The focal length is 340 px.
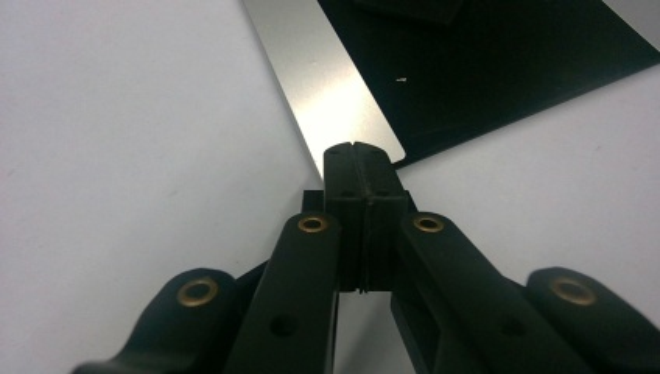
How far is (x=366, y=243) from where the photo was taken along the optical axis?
81 millimetres

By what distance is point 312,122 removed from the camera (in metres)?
0.119

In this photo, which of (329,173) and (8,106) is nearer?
(329,173)

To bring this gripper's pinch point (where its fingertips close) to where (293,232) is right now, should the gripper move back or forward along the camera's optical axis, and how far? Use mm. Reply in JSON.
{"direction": "back", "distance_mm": 35}

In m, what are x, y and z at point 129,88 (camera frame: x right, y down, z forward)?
(-0.081, -0.040, 0.136)

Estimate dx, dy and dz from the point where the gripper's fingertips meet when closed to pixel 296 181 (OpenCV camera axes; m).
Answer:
(-0.016, 0.003, 0.007)

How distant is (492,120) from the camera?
4.74 inches

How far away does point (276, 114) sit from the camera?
4.98 inches

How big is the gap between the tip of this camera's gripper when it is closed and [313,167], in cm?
1.3

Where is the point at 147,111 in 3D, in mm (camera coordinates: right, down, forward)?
(-71, -29, 130)

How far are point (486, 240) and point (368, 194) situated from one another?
48mm

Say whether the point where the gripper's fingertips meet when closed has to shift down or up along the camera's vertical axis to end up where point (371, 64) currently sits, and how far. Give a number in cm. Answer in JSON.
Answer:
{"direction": "up", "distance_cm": 4.4}

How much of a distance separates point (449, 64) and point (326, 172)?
77 mm

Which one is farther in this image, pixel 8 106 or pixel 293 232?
pixel 8 106

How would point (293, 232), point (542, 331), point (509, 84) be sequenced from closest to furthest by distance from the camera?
point (542, 331), point (293, 232), point (509, 84)

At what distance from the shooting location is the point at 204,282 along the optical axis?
61 millimetres

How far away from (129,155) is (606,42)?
18.7 centimetres

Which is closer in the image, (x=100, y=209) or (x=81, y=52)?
(x=100, y=209)

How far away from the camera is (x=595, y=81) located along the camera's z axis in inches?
4.91

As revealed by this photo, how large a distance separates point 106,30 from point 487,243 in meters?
0.178

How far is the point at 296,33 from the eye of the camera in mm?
142

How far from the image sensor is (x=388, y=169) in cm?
9.0

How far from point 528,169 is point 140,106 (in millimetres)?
144

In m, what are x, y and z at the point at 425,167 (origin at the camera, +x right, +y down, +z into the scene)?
(0.032, -0.007, 0.115)

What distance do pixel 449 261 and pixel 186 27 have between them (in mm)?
147

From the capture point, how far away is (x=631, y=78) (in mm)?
125

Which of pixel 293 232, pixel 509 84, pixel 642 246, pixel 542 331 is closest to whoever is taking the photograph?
pixel 542 331
